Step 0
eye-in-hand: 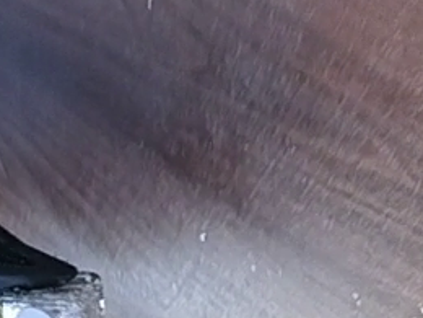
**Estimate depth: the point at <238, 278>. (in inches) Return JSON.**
{"result_in": 15.8}

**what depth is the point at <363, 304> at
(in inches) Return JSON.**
{"result_in": 14.5}

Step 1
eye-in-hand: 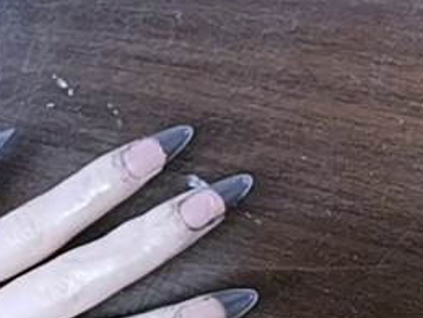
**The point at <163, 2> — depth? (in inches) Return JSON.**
{"result_in": 7.2}

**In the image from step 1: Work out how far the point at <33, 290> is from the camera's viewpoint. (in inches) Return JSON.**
{"result_in": 5.8}

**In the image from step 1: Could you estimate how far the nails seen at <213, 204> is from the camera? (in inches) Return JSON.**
{"result_in": 5.8}

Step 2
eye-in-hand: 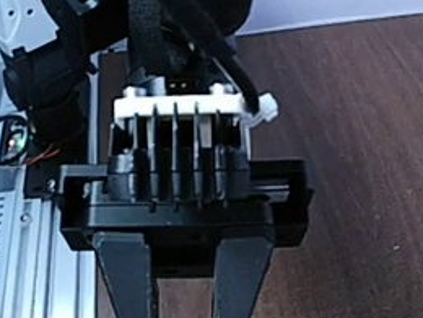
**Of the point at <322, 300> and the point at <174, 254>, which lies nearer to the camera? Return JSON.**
{"result": "point at <174, 254>"}

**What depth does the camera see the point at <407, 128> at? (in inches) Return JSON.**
{"result_in": 24.5}

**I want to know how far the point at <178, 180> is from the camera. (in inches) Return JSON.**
{"result_in": 5.1}

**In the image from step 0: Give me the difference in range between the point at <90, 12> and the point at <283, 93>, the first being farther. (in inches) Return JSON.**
{"result_in": 2.7}

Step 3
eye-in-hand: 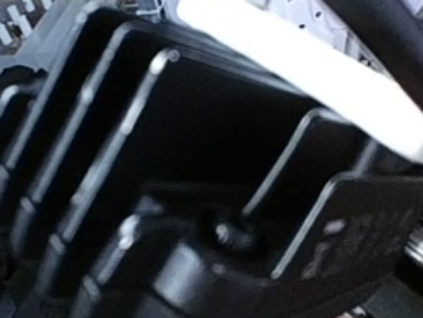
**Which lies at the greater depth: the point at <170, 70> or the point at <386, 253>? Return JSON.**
{"result": "point at <386, 253>"}

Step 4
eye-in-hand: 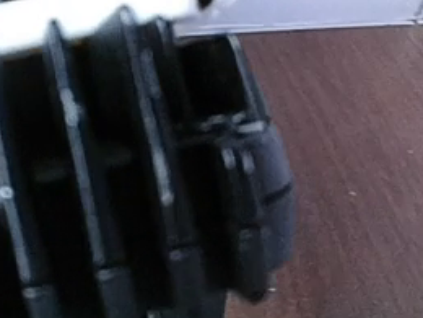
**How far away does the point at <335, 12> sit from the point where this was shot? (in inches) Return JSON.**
{"result_in": 32.5}

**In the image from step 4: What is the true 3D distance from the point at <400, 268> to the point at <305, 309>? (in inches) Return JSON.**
{"result_in": 4.6}

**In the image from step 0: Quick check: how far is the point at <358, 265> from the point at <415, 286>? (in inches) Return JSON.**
{"result_in": 1.7}

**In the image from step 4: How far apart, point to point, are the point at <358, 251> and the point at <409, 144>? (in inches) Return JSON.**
{"result_in": 7.0}

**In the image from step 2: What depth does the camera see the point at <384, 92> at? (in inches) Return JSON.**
{"result_in": 26.2}

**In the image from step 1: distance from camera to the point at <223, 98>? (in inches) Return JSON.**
{"result_in": 6.7}

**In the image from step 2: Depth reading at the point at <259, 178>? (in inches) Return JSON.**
{"result_in": 8.5}

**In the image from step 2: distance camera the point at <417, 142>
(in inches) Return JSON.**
{"result_in": 23.9}

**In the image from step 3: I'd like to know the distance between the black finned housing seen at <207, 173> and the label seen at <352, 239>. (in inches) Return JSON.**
{"result_in": 0.7}

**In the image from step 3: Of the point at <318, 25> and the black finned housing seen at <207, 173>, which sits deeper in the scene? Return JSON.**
{"result": "point at <318, 25>"}

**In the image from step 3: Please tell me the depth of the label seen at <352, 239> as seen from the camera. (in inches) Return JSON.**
{"result_in": 2.1}

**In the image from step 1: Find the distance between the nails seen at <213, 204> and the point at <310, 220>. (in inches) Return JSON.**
{"result_in": 1.2}

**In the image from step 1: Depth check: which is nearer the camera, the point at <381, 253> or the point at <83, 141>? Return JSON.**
{"result": "point at <381, 253>"}

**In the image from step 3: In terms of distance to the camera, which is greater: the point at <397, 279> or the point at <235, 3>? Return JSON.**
{"result": "point at <397, 279>"}

